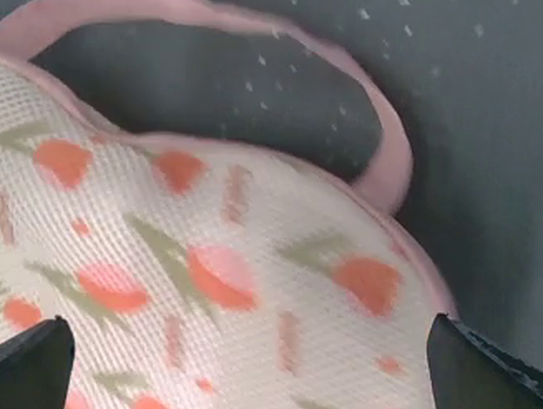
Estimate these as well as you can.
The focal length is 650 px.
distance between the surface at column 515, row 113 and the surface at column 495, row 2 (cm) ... 4.1
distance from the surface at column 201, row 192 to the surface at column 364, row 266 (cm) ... 6.3
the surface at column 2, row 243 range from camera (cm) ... 26.6
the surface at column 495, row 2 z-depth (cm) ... 24.1
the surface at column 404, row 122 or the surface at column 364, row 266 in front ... surface at column 364, row 266
